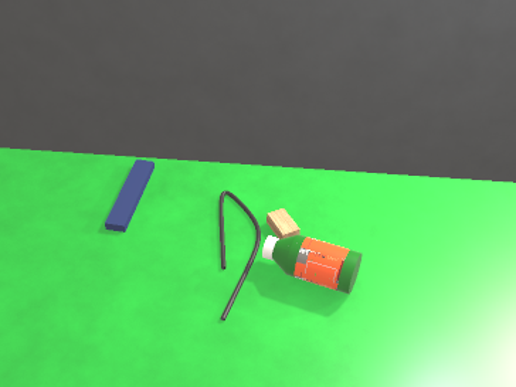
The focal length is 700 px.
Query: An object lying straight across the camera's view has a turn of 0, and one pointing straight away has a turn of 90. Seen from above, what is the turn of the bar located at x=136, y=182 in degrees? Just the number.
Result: 80
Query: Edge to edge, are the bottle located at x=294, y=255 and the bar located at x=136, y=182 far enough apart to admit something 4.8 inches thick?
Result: yep
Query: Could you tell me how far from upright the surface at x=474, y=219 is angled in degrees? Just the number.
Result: 90
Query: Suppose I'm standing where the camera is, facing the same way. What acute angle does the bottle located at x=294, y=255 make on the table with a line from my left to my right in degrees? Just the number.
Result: 22
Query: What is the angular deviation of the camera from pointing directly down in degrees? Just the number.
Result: 49
